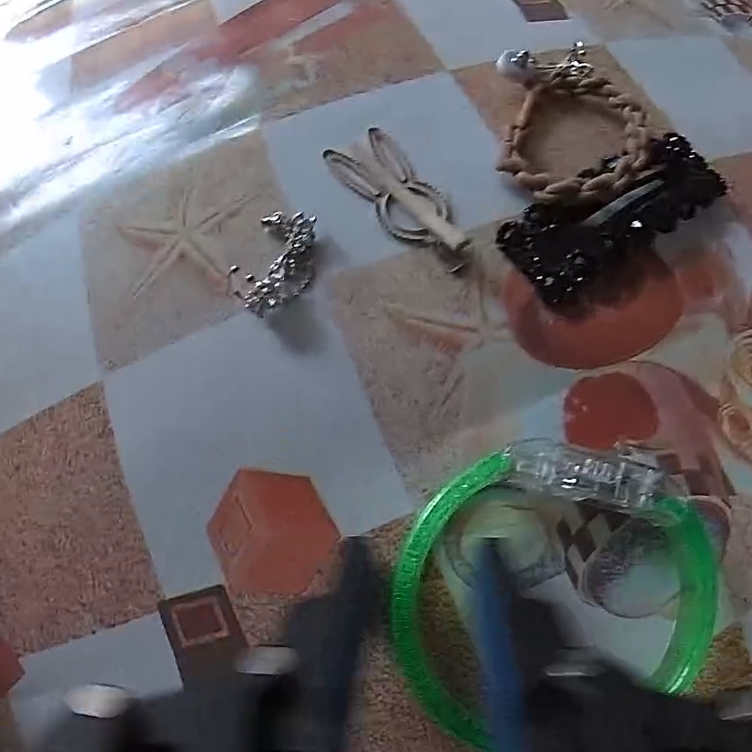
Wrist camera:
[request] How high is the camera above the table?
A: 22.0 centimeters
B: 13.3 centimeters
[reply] B: 13.3 centimeters
